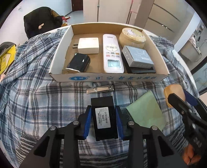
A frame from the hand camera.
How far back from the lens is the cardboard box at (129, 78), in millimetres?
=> about 137 millimetres
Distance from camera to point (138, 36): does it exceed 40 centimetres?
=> no
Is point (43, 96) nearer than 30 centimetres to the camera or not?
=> yes
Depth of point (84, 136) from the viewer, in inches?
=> about 2.5 inches
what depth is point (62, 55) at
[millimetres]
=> about 149 millimetres
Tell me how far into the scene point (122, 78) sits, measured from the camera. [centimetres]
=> about 13.5 centimetres
